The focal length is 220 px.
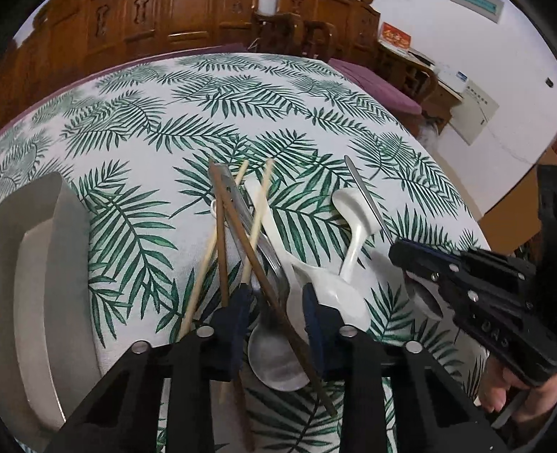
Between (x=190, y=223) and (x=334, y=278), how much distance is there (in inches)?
4.56

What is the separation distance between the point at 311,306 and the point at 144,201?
160 millimetres

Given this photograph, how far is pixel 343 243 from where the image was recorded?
18.2 centimetres

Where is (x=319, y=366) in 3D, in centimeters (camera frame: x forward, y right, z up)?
(6.7, 1.5, -5.0)

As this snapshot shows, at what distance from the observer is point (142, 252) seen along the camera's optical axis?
0.469 feet

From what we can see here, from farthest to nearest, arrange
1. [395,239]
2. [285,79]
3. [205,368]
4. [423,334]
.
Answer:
[285,79]
[395,239]
[423,334]
[205,368]

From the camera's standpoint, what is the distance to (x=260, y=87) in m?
0.32

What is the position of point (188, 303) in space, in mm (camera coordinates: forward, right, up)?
(133, -60, -51)

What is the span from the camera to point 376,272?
0.17m

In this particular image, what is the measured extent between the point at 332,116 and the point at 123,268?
0.33 metres

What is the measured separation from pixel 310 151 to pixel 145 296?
0.716ft

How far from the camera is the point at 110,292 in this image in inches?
4.76

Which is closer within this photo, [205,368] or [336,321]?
[205,368]

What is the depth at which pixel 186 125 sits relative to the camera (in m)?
0.23

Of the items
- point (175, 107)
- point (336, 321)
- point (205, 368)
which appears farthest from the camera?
point (175, 107)

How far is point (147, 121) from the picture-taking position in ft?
0.74

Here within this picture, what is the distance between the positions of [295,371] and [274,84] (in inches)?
16.14

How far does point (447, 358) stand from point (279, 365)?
0.17 meters

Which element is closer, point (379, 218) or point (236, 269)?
point (236, 269)

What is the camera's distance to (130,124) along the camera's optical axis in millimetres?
220

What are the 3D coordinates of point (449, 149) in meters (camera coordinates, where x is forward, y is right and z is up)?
(1.230, 1.292, 0.594)

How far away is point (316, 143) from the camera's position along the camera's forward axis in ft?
0.83
